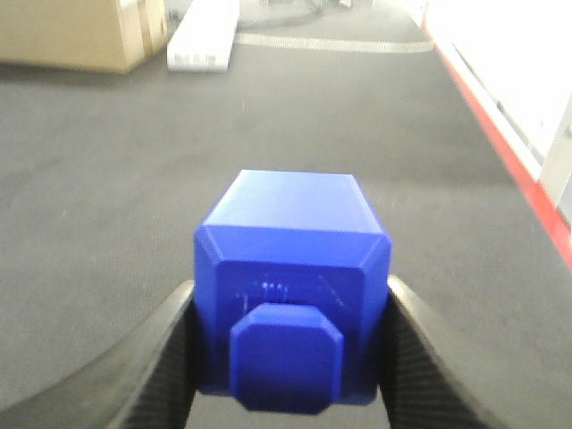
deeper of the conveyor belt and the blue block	The conveyor belt
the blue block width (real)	2 inches
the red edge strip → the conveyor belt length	25 inches
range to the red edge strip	29 inches
